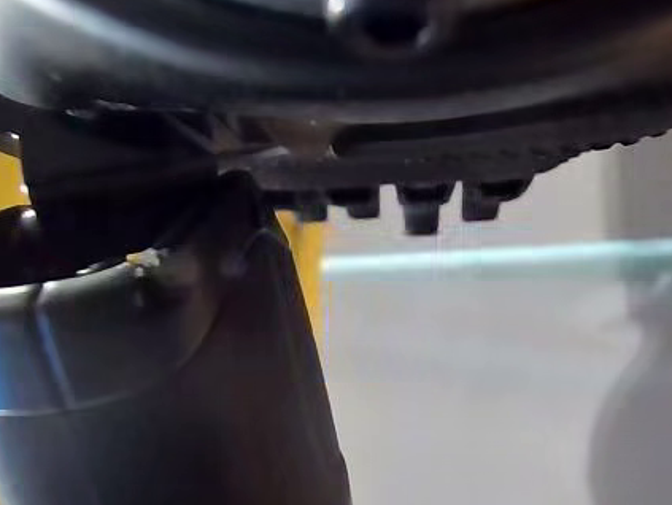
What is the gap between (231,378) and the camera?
0.066 metres

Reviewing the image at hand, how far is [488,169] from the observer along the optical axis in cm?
7.6

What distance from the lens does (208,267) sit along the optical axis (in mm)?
61

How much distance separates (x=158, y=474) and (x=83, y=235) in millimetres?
34

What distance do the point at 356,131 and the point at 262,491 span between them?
0.054 meters

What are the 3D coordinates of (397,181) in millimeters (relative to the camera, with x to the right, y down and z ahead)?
(11, -12, 83)

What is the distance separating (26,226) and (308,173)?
41 mm

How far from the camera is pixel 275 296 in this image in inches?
2.81

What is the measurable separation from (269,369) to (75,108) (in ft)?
0.142

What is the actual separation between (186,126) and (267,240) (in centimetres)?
1.9

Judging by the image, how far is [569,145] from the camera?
69mm

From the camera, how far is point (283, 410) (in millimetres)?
74

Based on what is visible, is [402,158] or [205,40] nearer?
[205,40]

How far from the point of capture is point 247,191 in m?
0.068

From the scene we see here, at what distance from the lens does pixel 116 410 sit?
0.201 feet

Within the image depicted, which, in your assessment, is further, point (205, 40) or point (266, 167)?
point (266, 167)

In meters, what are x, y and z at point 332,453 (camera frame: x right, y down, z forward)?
(-0.001, 0.037, 0.087)

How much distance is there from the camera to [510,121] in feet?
0.204

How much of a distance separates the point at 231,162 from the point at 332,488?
59mm

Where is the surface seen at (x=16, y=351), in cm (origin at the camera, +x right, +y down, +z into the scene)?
(-4.0, 1.3, 6.0)
